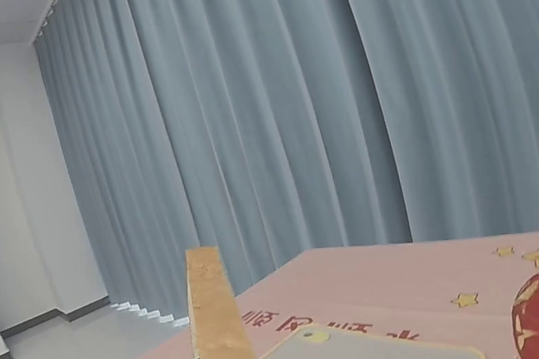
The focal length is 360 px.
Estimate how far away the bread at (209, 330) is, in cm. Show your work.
True span ~ 1.5 cm
Edges: (191, 336), (242, 321)
Apparent span = sqrt((242 - 191)**2 + (336 - 321)**2) = 53 px
Distance from the camera = focal length * true span / apparent span = 360 * 1.5 / 53 = 10.2 cm
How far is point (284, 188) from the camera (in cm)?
156.0
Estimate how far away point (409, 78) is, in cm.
104.5
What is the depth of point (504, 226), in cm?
93.7
